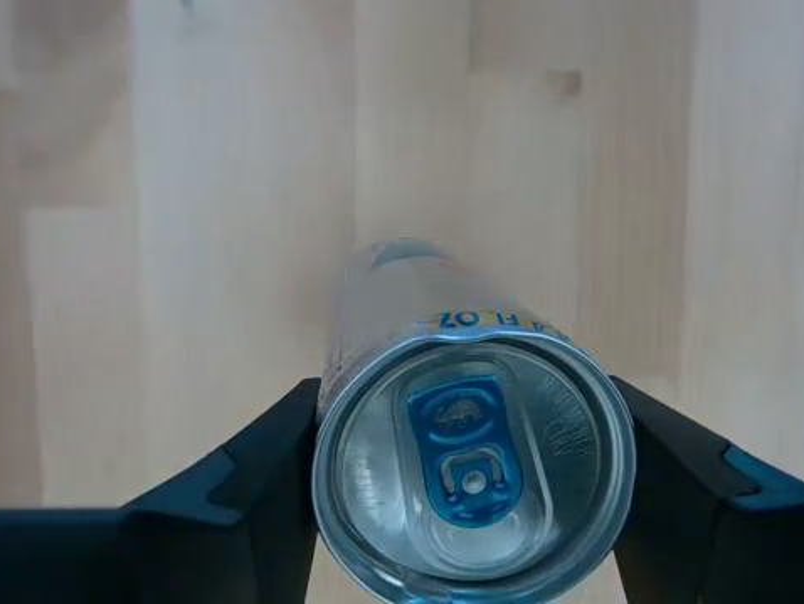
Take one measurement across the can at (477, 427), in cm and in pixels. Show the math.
Actual span: about 4.5 cm
Opposite edges: (319, 413), (632, 441)
Apparent span = sqrt((632 - 319)^2 + (441 - 413)^2) = 314 px
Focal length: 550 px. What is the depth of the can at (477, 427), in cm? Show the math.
Depth = focal length * actual span / apparent span = 550 * 4.5 / 314 = 7.9 cm
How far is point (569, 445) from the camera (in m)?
0.09
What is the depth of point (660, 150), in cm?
23.0
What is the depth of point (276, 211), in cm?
23.1
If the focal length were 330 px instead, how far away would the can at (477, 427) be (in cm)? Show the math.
Depth = focal length * actual span / apparent span = 330 * 4.5 / 314 = 4.7 cm
